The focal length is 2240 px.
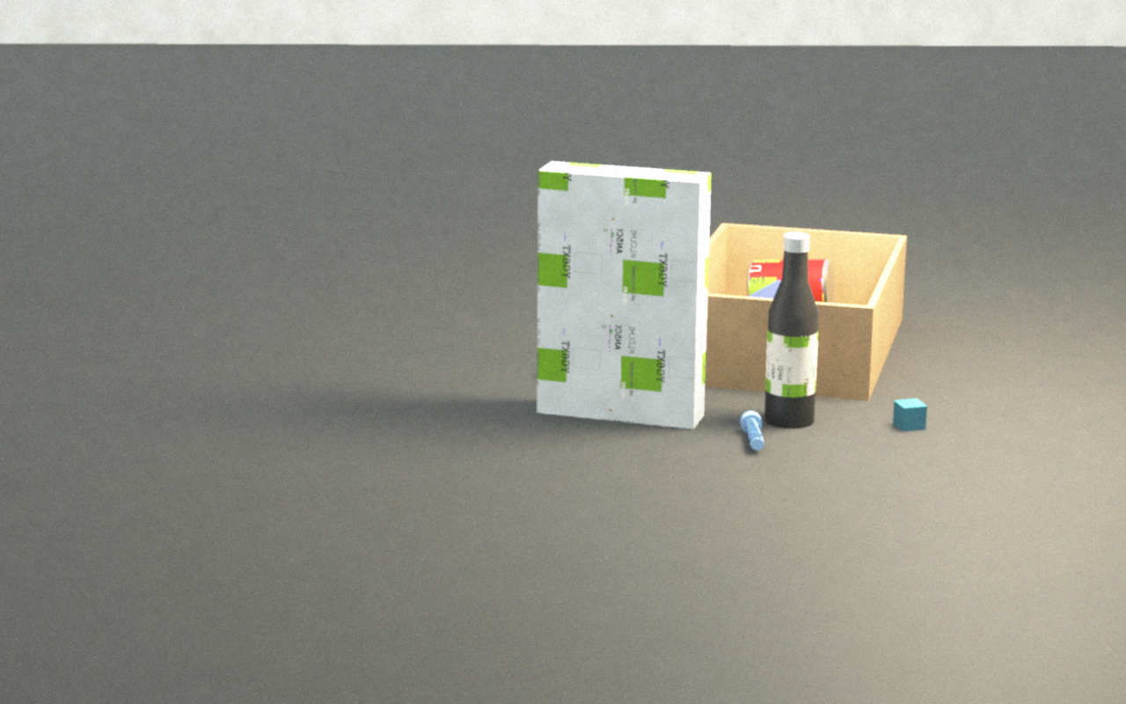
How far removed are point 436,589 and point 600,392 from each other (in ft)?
1.807

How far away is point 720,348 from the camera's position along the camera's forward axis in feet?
9.254

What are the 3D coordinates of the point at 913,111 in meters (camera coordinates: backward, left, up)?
(-4.617, -0.723, 0.496)

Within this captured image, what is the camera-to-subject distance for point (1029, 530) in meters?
2.377

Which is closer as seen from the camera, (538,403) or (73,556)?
(73,556)

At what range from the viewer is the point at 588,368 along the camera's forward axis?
269.8 cm

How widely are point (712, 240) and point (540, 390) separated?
0.465 m

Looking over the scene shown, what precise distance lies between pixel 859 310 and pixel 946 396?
165mm

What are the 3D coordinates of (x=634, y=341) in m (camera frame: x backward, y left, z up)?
(-2.670, -0.086, 0.013)

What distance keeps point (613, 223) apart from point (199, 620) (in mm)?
764

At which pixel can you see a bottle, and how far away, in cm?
[792, 341], 265.4 cm

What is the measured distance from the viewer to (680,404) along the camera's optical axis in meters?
2.676

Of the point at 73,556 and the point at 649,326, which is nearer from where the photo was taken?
the point at 73,556

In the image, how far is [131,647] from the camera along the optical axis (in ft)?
6.810

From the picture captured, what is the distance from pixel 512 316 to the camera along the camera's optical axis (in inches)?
123.61

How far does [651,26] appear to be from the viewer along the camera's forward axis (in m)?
5.384

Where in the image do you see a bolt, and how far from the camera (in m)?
[752,429], 2.624 m

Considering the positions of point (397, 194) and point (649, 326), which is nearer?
point (649, 326)

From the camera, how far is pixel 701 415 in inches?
106.91
